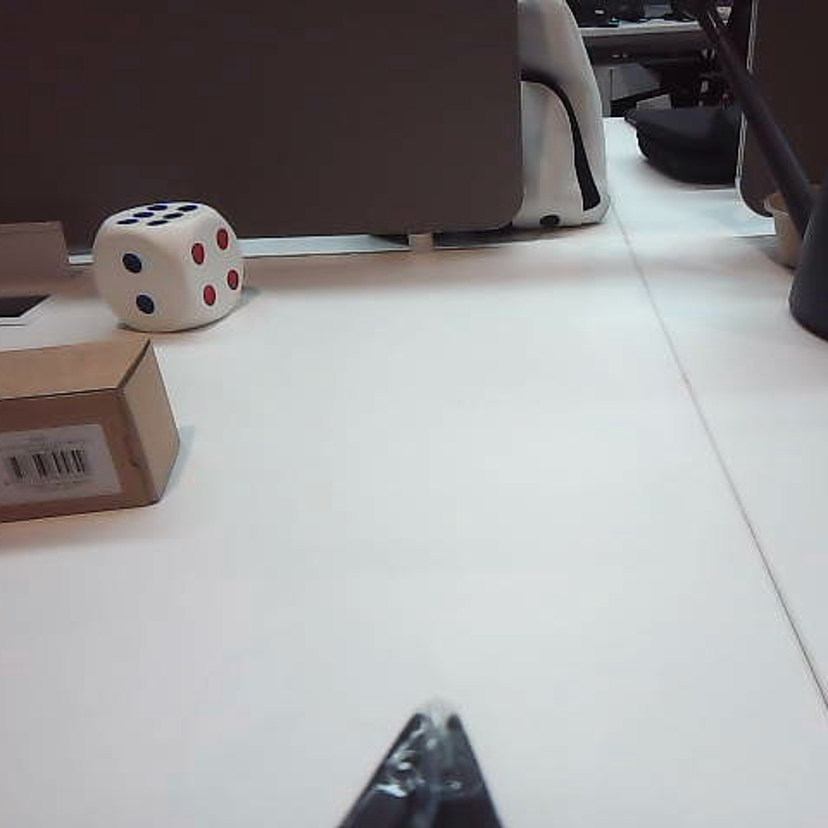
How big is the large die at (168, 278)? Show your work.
True size: about 10.4 cm
Edge pixels: (168, 202), (168, 330)
Size in pixels = 330 - 202 = 128 px
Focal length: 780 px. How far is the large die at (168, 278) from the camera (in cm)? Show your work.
Depth = focal length * true size / size in pixels = 780 * 10.4 / 128 = 63.4 cm
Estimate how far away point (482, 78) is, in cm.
68.7
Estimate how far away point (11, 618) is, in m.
0.335
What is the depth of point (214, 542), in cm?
37.6
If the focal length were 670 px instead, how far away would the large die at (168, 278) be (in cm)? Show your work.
Depth = focal length * true size / size in pixels = 670 * 10.4 / 128 = 54.4 cm
